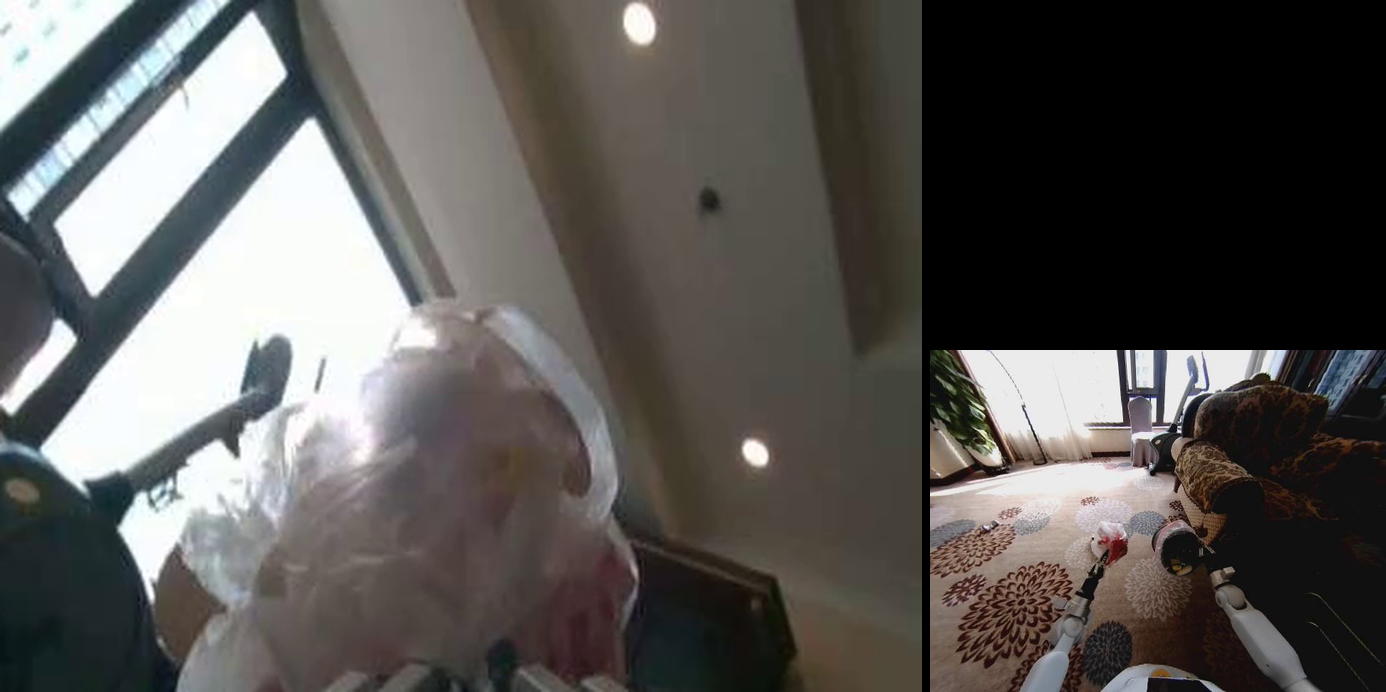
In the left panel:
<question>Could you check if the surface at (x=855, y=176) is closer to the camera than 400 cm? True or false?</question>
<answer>true</answer>
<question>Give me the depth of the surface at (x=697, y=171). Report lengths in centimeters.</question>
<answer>~259.6 cm</answer>
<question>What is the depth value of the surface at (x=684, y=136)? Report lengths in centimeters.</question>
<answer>~254.8 cm</answer>
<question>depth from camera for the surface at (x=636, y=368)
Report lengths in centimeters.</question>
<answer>~331.6 cm</answer>
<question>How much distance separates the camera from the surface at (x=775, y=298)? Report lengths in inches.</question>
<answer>~104.9 in</answer>
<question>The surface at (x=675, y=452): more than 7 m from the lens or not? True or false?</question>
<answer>false</answer>
